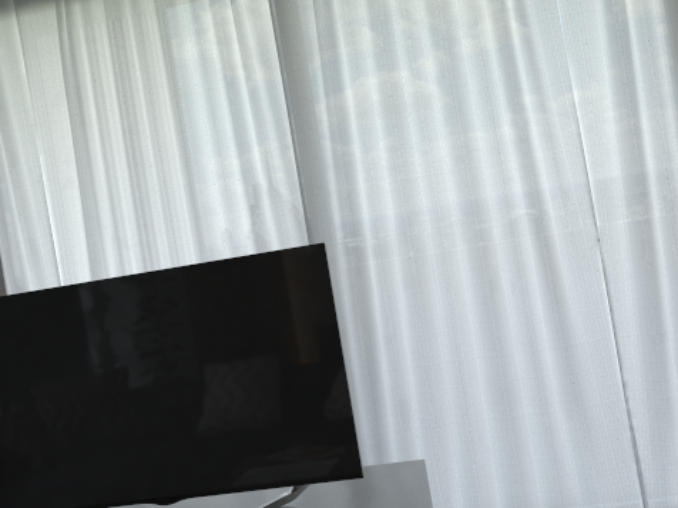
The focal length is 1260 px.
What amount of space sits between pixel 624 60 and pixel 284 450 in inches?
81.2

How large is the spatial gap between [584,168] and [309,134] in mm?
1071

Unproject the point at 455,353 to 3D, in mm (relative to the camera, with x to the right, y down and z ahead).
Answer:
(450, 390, 4981)

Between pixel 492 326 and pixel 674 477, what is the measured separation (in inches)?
34.4

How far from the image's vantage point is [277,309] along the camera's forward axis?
12.3 feet

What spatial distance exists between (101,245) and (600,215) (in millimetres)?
2020

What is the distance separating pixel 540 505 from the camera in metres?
4.98

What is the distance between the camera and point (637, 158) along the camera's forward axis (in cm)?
479

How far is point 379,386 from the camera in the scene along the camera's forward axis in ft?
16.6

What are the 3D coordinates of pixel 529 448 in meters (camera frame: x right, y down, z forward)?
(0.73, 0.76, 4.97)

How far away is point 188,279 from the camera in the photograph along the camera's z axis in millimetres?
3783

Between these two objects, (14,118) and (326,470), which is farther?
(14,118)

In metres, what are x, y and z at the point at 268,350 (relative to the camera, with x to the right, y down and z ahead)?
(-0.21, 0.29, 3.75)

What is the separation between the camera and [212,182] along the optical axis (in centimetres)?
520

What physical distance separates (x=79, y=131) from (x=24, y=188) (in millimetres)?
371

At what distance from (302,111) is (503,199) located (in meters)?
0.87

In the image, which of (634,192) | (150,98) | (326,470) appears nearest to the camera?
(326,470)

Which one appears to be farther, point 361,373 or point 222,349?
point 361,373

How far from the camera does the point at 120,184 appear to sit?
5255 millimetres

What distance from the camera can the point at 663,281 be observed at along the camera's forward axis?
192 inches

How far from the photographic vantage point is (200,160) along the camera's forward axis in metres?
5.16

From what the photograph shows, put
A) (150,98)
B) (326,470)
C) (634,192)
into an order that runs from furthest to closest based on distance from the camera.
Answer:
(150,98), (634,192), (326,470)

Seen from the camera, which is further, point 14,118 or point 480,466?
point 14,118
